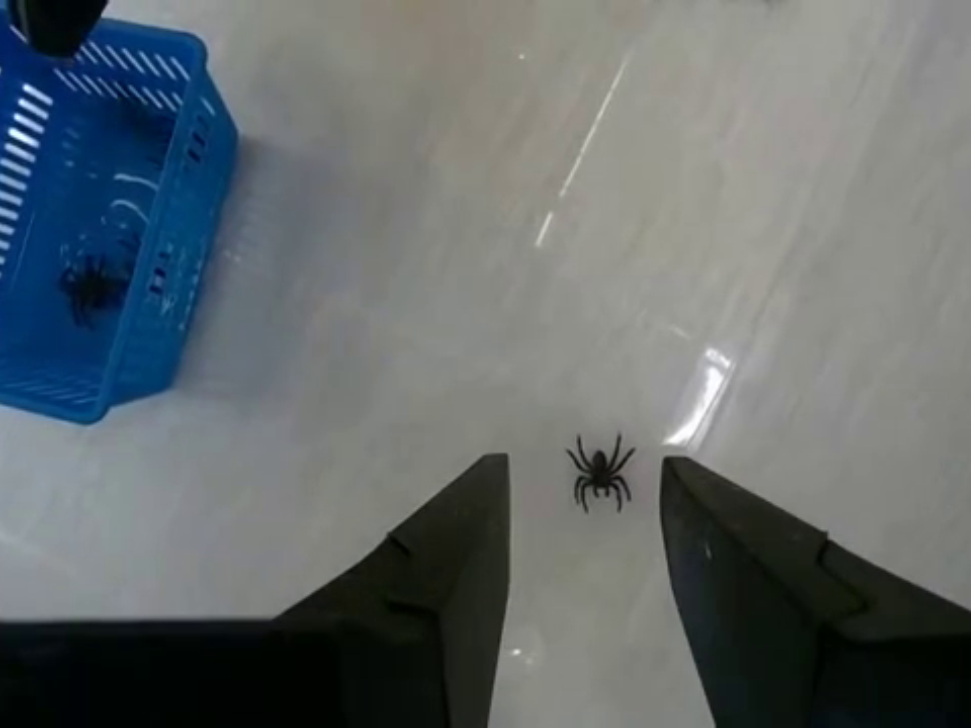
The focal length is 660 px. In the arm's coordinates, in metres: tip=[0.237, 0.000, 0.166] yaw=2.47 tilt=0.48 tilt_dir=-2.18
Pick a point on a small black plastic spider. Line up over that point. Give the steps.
Small black plastic spider: at (601, 470)
Spot straight below the gripper: (567, 467)
Error right in the picture ≈ 0.015 m
Error up in the picture ≈ -0.001 m
Picture right, in the arm's axes = (cos(yaw), sin(yaw)) = (cos(2.47), sin(2.47)) = (-0.783, 0.622)
Picture up, in the arm's axes = (-sin(yaw), cos(yaw)) = (-0.622, -0.783)
Move = error right · picture right + error up · picture up = 0.015 · (-0.783, 0.622) + (-0.001) · (-0.622, -0.783) = (-0.011, 0.010) m
New position = tip + move = (0.237, 0.000) + (-0.011, 0.010) = (0.226, 0.010) m
Distance to move = √((-0.011)² + 0.010²) = 0.015 m
Lined up to begin with (within 0.02 m)? 0.015 < 0.02, so yes
